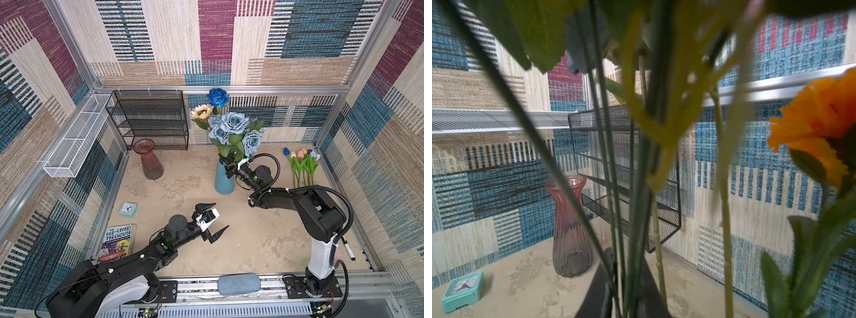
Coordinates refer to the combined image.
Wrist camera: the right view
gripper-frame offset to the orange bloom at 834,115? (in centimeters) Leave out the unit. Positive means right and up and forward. (+11.2, +6.4, +3.0)
